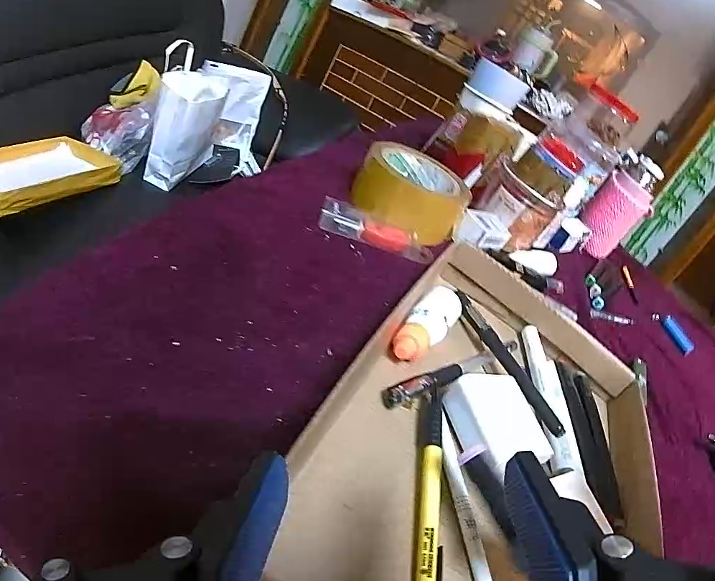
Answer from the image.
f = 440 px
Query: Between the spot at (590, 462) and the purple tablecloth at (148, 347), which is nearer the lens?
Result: purple tablecloth at (148, 347)
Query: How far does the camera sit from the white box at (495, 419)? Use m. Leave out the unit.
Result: 0.221
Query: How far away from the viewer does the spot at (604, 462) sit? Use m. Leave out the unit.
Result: 0.253
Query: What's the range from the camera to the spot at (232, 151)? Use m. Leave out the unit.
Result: 1.035
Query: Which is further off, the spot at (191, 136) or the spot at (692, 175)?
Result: spot at (692, 175)
